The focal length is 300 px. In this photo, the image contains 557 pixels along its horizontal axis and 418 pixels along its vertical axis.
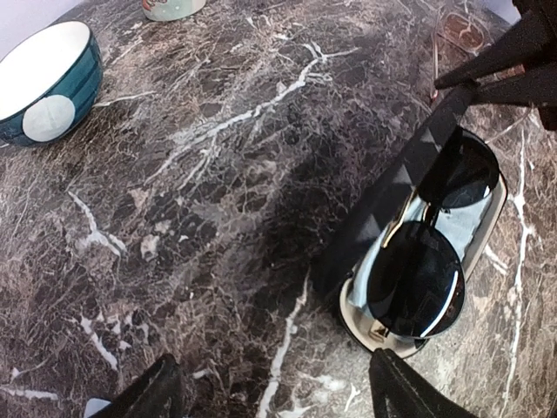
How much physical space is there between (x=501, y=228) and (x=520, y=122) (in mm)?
149

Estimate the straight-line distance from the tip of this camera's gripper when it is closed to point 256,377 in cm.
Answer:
6.8

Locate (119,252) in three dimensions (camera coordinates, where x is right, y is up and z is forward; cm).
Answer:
(-9.6, -2.7, 17.2)

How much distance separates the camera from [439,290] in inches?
5.32

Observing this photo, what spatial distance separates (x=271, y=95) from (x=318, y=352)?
18.6 centimetres

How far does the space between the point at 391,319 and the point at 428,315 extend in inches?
0.78

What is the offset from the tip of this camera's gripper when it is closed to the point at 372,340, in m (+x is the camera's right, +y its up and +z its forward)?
(0.049, -0.012, 0.044)

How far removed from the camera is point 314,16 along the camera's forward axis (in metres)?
0.276

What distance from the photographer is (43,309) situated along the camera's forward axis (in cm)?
15.3

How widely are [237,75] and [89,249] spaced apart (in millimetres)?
177

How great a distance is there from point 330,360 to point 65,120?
23.6 cm

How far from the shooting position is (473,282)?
0.170m

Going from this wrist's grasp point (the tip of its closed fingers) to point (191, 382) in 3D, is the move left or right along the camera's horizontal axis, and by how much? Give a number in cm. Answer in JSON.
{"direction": "left", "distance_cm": 4.7}

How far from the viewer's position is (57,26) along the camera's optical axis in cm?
17.9

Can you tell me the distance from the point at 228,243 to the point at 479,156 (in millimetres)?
171

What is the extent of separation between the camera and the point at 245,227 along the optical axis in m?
0.181

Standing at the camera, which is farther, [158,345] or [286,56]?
[286,56]

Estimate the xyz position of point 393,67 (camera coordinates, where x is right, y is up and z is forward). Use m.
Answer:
(0.117, 0.136, 0.247)

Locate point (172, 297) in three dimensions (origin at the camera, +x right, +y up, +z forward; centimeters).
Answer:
(-5.7, -5.1, 16.3)

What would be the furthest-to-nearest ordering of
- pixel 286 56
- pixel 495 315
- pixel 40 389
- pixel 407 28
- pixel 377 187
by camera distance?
pixel 407 28 > pixel 286 56 > pixel 495 315 > pixel 40 389 > pixel 377 187

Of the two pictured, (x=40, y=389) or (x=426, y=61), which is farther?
(x=426, y=61)

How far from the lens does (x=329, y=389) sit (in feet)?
0.476

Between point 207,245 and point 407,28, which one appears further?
point 407,28

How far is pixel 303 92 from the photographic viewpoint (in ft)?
0.742

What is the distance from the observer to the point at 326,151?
0.205 meters

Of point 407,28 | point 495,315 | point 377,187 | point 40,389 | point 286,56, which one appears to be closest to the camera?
point 377,187

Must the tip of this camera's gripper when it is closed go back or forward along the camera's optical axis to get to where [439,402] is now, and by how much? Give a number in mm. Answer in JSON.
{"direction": "back", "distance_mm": 38}
